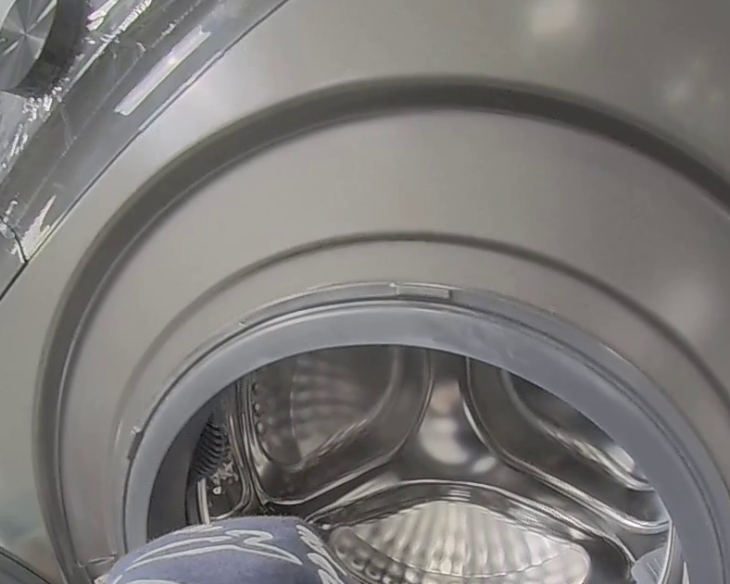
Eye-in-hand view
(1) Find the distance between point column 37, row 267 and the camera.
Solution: roughly 226 mm
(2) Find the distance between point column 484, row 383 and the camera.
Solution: roughly 467 mm
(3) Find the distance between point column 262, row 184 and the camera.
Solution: roughly 197 mm
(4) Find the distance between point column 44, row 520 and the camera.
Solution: roughly 257 mm
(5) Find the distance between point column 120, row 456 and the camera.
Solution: roughly 233 mm
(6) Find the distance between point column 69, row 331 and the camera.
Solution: roughly 232 mm
